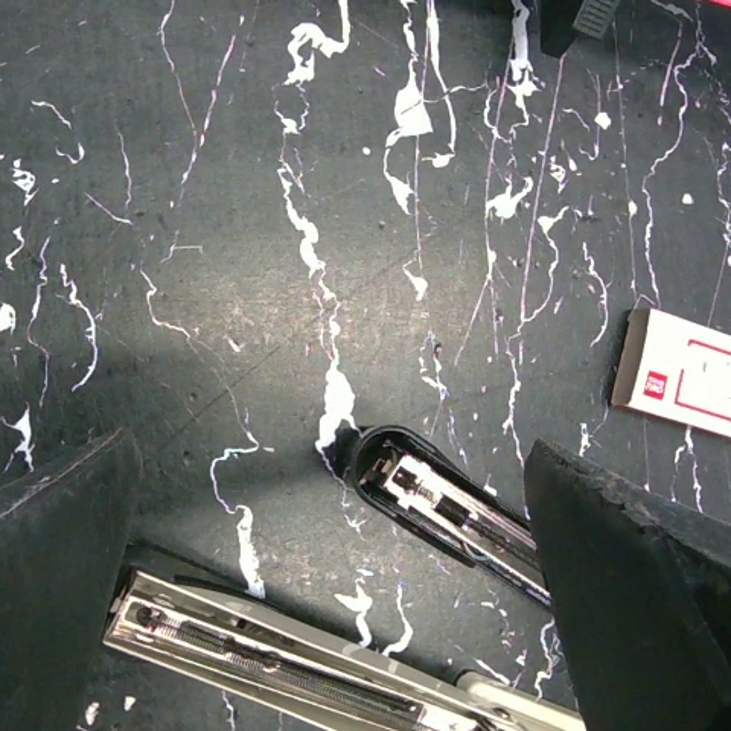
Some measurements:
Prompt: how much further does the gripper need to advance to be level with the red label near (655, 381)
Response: 7.5 cm.

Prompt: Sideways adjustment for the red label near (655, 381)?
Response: 12.4 cm right.

